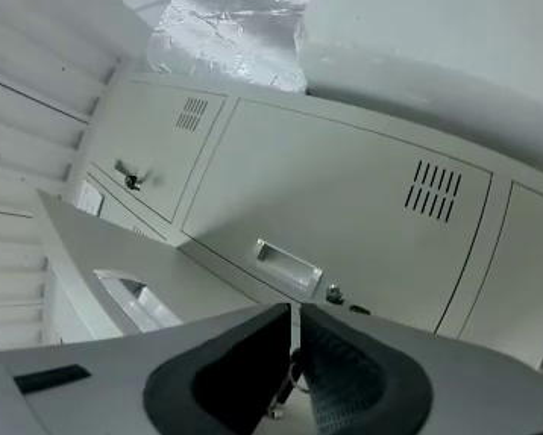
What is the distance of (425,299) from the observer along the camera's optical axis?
0.242 meters

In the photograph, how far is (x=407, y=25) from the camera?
0.217 meters

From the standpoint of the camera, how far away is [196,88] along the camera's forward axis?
43.2 cm

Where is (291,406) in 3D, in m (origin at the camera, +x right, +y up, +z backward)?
(0.023, -0.282, -0.291)

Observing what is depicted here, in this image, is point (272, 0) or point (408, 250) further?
point (272, 0)

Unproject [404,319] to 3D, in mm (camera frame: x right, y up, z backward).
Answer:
(163, -132, -250)

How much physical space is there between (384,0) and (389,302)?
17.10 inches

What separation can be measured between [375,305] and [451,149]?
0.229 meters

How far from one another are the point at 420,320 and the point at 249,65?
0.551 meters

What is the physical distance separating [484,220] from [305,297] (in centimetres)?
25.6

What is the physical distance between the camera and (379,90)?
28.5 centimetres

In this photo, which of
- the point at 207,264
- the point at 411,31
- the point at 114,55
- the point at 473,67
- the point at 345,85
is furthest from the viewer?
the point at 114,55

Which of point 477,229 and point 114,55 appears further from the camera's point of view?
point 114,55

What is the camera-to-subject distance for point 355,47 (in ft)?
0.812

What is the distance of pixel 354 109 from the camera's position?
0.296 m

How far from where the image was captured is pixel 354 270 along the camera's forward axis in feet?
0.924

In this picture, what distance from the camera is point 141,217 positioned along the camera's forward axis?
454 millimetres

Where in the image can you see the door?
[111, 262]
